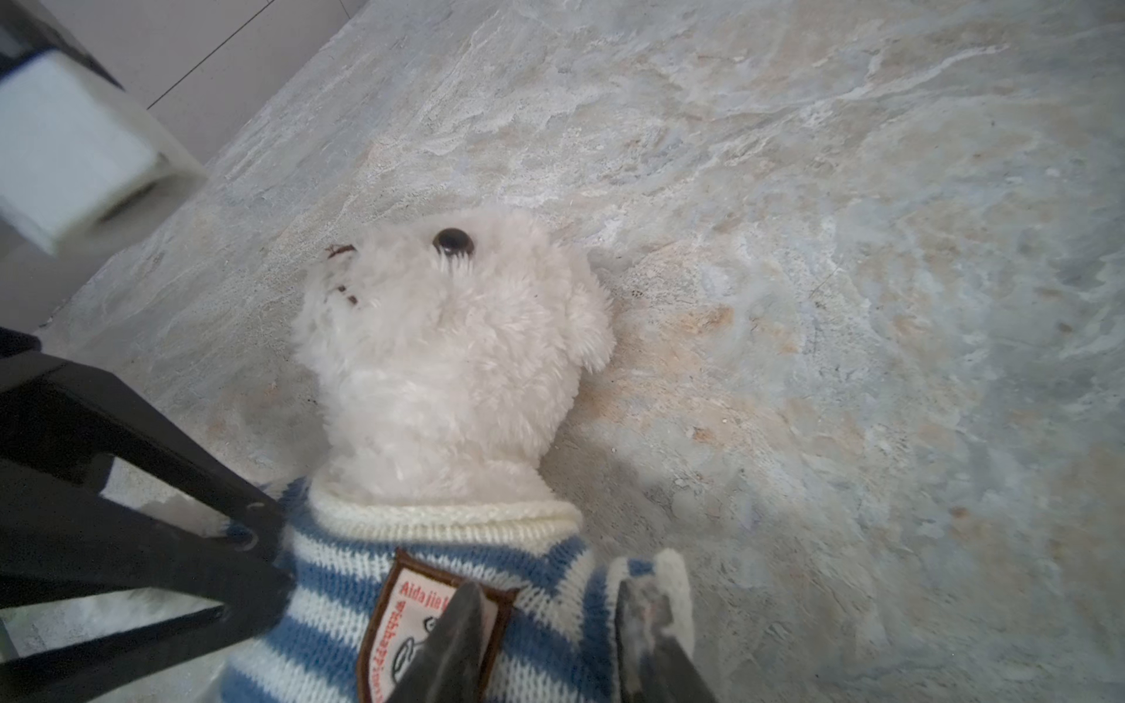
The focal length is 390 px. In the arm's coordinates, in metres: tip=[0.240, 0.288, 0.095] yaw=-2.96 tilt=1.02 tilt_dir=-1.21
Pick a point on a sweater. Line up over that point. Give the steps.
Sweater: at (513, 545)
Going straight down, the gripper lands at: (538, 605)
Error right in the picture: about -0.009 m
Error up in the picture: about 0.014 m
Picture right, in the arm's axes = (cos(yaw), sin(yaw)) = (cos(-2.96), sin(-2.96)) = (-0.984, -0.181)
Picture up, in the arm's axes = (-sin(yaw), cos(yaw)) = (0.181, -0.984)
Move = error right * picture right + error up * picture up = -0.009 * (-0.984, -0.181) + 0.014 * (0.181, -0.984) = (0.011, -0.012) m
Target = tip + move = (0.240, 0.288) + (0.011, -0.012) = (0.251, 0.276) m
Distance to move = sqrt(0.011^2 + (-0.012)^2) = 0.016 m
Lined up before the move (within 0.02 m)? 0.016 < 0.02, so yes
